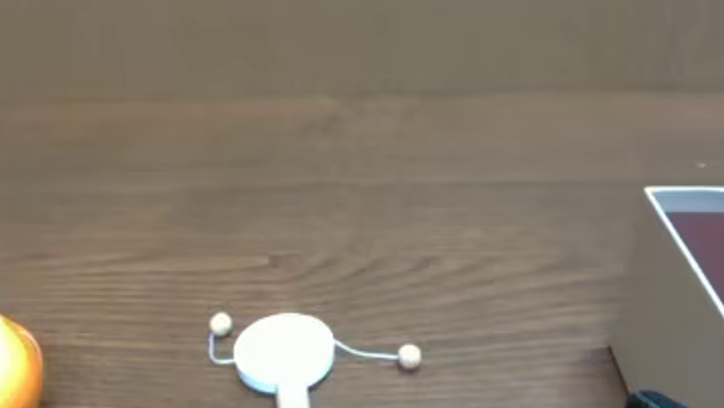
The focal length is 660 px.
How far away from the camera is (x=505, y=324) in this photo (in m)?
0.353

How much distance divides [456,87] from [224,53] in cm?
21.0

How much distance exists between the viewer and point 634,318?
0.977 ft

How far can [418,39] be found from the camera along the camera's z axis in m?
0.567

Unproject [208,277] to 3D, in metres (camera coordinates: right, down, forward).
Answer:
(-0.093, 0.044, 0.389)

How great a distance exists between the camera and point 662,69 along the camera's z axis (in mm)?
573

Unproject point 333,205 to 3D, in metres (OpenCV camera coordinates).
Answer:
(-0.020, 0.000, 0.452)

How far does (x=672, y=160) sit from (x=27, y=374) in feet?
1.439

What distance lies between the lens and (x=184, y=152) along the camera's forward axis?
521 mm

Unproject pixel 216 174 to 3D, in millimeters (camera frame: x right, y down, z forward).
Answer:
(-110, -22, 488)

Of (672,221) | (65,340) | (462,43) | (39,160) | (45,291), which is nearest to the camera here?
(672,221)

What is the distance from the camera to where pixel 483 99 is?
1.908 feet

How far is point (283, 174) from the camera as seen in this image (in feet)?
1.593

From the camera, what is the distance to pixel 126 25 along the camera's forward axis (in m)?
0.569

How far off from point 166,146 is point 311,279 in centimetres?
21.9

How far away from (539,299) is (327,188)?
0.169 metres

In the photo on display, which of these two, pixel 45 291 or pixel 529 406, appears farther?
pixel 45 291

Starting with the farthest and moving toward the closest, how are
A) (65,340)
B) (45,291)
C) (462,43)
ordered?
(462,43)
(45,291)
(65,340)

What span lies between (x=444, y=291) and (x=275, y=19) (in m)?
0.306

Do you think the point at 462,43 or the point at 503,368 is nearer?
the point at 503,368

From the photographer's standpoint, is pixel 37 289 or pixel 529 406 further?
pixel 37 289

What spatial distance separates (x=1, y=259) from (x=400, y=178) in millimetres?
276

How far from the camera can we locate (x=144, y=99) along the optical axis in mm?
610
